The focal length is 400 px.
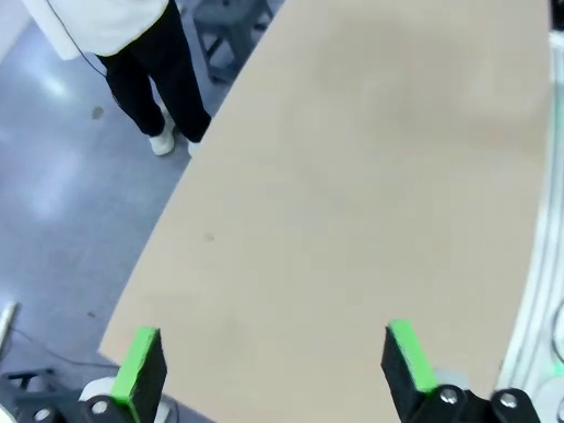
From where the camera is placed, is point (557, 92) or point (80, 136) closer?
point (557, 92)

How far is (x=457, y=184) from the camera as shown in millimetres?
596

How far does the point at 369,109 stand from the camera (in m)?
0.673

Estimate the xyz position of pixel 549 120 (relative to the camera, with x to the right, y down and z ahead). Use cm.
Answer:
(49.5, -17.2, 60.6)

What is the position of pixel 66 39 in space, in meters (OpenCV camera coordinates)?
(-0.657, -0.532, 1.013)

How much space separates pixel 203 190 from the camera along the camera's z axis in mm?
672

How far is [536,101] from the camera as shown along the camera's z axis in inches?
24.61

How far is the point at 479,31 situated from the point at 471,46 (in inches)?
2.25

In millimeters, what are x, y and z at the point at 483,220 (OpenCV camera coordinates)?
(316, 12, 567)

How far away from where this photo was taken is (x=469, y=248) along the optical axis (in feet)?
1.825

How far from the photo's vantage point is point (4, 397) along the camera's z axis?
1076mm

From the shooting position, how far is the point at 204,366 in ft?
1.841

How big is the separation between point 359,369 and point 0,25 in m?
3.737

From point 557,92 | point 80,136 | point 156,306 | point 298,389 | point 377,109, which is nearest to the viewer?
point 298,389

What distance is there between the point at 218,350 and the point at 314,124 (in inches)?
16.09

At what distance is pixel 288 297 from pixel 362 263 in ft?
0.398

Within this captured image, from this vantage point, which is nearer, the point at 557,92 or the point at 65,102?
the point at 557,92

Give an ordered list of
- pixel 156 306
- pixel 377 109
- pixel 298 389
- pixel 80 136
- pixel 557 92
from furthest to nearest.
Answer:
pixel 80 136
pixel 557 92
pixel 377 109
pixel 156 306
pixel 298 389

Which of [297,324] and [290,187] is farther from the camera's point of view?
[290,187]

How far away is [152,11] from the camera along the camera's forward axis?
3.404ft

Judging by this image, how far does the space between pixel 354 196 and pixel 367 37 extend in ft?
1.159

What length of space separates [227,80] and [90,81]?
0.939 meters

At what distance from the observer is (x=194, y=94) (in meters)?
1.443
